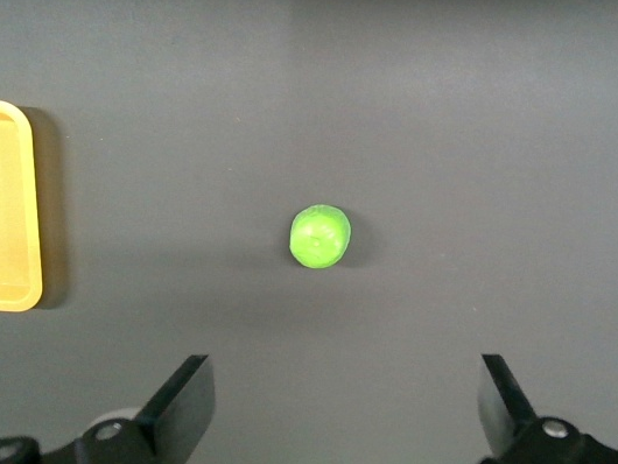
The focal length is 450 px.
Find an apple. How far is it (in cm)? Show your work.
Position in the image: (321, 237)
Edge pixels: (320, 204), (320, 268)
Apparent size = 268 - 204 = 64 px
Real size ≈ 7.5 cm
Depth = focal length × real size / apparent size = 450 × 7.5 / 64 = 52.7 cm
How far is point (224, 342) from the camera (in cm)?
61.1
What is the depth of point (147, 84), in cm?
55.1
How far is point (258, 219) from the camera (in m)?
0.581
